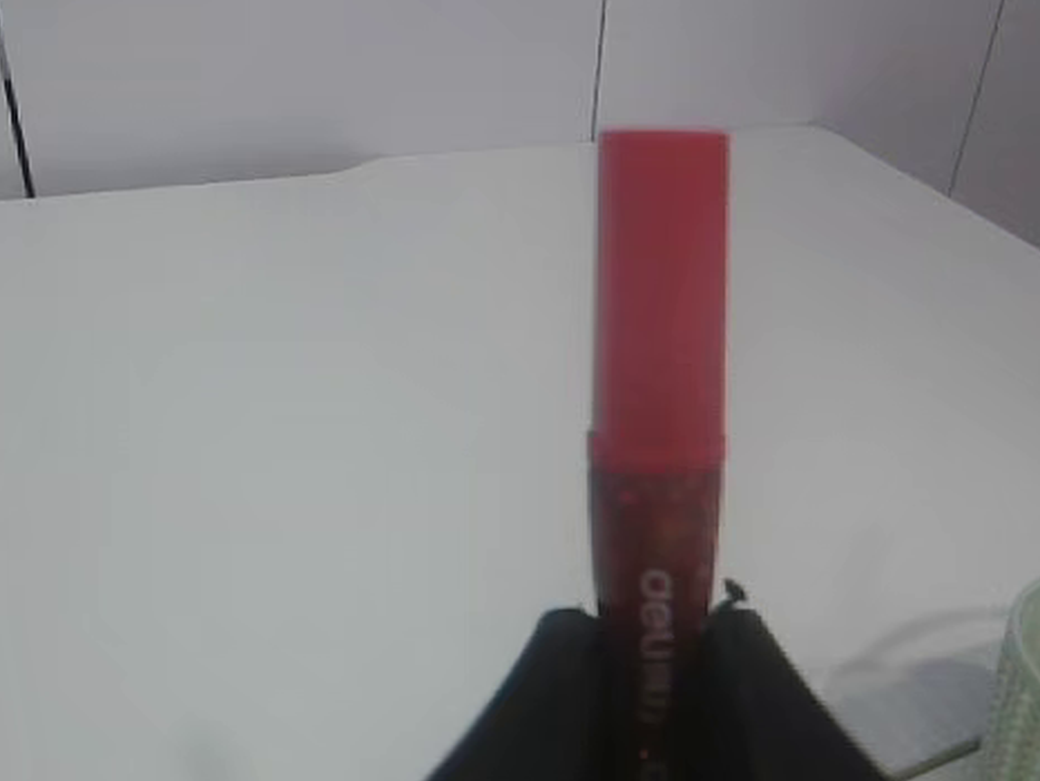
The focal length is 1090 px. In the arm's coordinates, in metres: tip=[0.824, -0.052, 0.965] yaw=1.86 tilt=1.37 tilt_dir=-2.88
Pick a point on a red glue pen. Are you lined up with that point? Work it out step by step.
Red glue pen: at (663, 349)
Going straight down, the gripper lands at: (650, 688)
Gap right in the image ≈ -0.004 m
Gap up in the image ≈ 0.003 m
Image right, in the arm's axes = (cos(yaw), sin(yaw)) = (cos(1.86), sin(1.86)) = (-0.285, 0.958)
Image up, in the arm's axes = (-sin(yaw), cos(yaw)) = (-0.958, -0.285)
Move = gap right · image right + gap up · image up = -0.004 · (-0.285, 0.958) + 0.003 · (-0.958, -0.285) = (-0.002, -0.005) m
Goal = tip + move = (0.824, -0.052) + (-0.002, -0.005) = (0.822, -0.057) m
Length of the move = √((-0.002)² + (-0.005)²) = 0.005 m
Lined up (within 0.02 m)? 0.005 < 0.02, so yes
